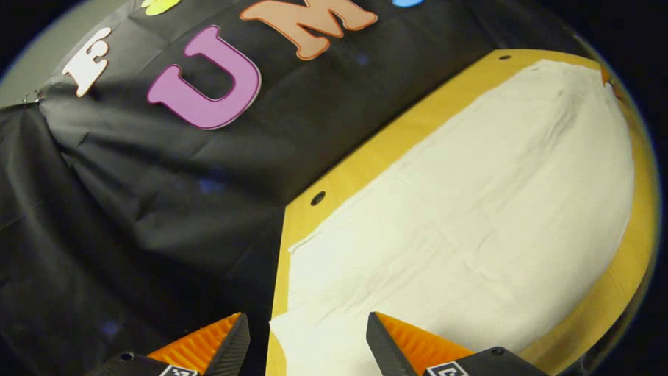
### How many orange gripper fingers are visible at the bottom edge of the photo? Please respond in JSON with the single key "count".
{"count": 2}

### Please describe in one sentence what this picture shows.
A gripper with orange fingers faces a white cloth item spread on a yellowish surface, beside a black sheet decorated with colourful letters.

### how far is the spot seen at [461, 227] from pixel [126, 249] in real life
791 mm

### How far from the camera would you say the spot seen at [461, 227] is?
242 mm

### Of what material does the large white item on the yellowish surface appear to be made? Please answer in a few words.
Soft fabric

